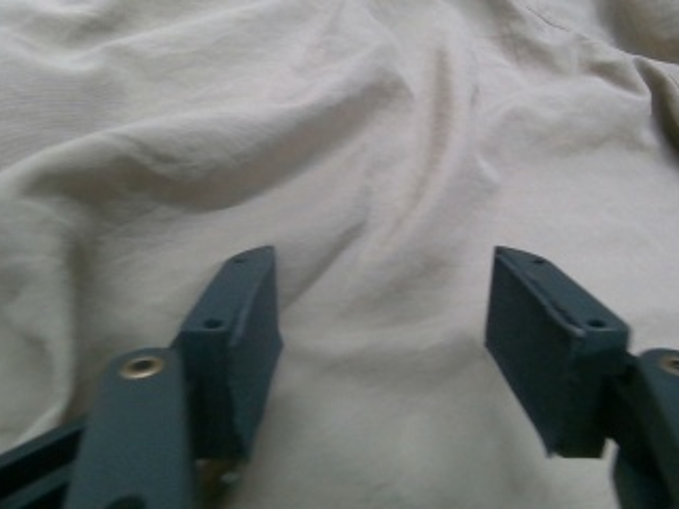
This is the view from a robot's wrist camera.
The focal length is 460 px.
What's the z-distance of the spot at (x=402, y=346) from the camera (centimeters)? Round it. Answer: Approx. 11 cm
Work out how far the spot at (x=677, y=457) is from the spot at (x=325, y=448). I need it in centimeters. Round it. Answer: Approx. 6 cm
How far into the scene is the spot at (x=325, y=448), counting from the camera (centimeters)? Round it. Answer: Approx. 9 cm
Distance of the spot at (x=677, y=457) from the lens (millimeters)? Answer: Approx. 55 mm
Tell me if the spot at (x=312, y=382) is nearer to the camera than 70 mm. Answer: No
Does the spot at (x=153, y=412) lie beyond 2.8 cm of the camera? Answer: Yes
